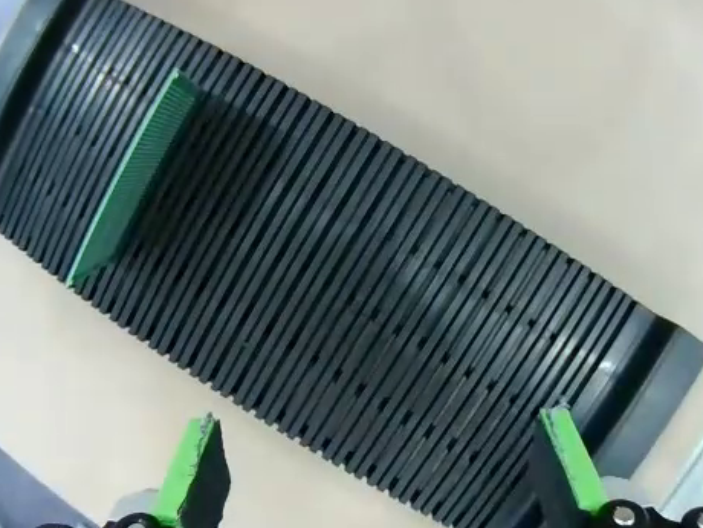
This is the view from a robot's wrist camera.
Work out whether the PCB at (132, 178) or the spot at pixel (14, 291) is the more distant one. That would be the spot at pixel (14, 291).
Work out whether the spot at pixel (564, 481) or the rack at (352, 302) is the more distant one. That would be the rack at (352, 302).
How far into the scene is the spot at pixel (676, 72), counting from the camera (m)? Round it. About 0.30 m.
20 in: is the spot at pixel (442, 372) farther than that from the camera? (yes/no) no
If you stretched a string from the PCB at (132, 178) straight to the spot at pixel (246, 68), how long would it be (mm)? About 95 mm.
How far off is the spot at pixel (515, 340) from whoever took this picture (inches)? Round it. I'd say 12 in.
